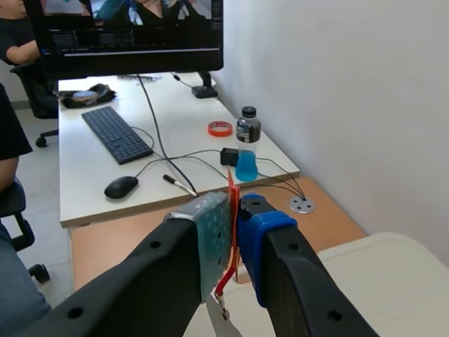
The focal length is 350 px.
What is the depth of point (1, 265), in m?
0.934
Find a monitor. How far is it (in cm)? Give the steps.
Pixel: (126, 29)
Edges: (34, 35), (222, 35)
Size in pixels = 222 - 34 = 188 px
True size: about 59.4 cm
Depth = focal length * true size / size in pixels = 350 * 59.4 / 188 = 110.6 cm
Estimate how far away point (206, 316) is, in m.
0.445
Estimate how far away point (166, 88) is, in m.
1.557
